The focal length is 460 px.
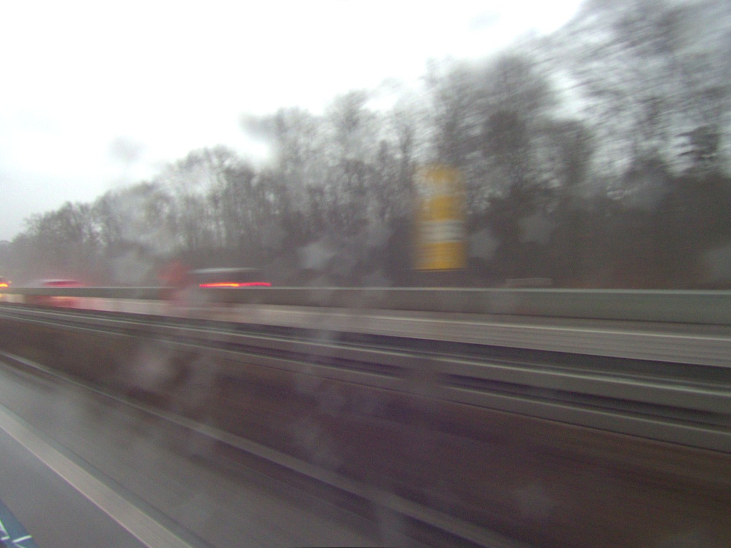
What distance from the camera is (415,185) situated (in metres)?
20.3

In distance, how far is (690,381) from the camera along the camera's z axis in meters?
3.08

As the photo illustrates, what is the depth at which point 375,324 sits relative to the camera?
166 inches

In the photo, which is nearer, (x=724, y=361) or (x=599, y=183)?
(x=724, y=361)

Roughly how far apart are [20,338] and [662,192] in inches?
1819

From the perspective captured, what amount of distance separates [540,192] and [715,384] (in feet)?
135

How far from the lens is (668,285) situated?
2806mm

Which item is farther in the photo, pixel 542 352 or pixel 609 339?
pixel 542 352

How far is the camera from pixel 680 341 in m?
2.94

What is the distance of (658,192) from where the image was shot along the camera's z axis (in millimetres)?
40827

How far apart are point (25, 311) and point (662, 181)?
4603 centimetres

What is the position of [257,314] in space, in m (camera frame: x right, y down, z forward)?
(-1.21, 0.44, 5.06)

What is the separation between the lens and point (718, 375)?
307 centimetres

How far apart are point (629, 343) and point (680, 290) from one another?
49 cm

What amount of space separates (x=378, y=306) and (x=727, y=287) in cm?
240

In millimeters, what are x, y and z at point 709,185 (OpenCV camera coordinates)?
(23494, -5916, 32160)

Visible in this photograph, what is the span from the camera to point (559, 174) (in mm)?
34413

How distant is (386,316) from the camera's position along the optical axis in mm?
3965

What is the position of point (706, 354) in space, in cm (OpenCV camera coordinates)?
(223, 51, 308)

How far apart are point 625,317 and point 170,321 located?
6.94m

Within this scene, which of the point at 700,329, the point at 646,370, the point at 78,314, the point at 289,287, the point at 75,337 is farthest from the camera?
the point at 75,337

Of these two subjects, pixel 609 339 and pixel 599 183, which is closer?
pixel 609 339

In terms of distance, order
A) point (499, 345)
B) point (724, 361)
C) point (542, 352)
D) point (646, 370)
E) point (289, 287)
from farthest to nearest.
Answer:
point (289, 287)
point (499, 345)
point (542, 352)
point (646, 370)
point (724, 361)
